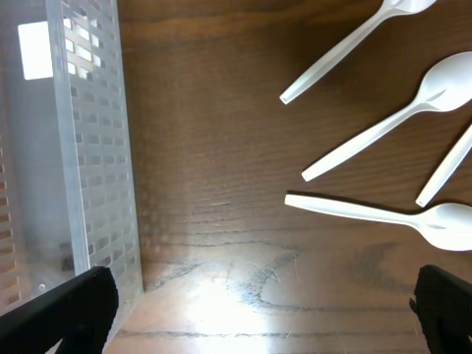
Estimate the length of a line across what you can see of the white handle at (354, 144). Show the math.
Actual size ≈ 10.3 cm
Endpoints: (304, 177), (418, 105)
Size in the image = √((418 - 304)² + (177 - 105)²) = 135 px
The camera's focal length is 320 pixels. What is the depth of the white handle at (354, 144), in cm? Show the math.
Distance from the camera = focal length · actual size / size in the image = 320 · 10.3 / 135 = 24.4 cm
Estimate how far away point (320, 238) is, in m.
0.26
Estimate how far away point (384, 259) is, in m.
0.26
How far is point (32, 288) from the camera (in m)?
0.28
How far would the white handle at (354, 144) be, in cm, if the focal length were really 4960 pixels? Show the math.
Distance from the camera = focal length · actual size / size in the image = 4960 · 10.3 / 135 = 378.4 cm
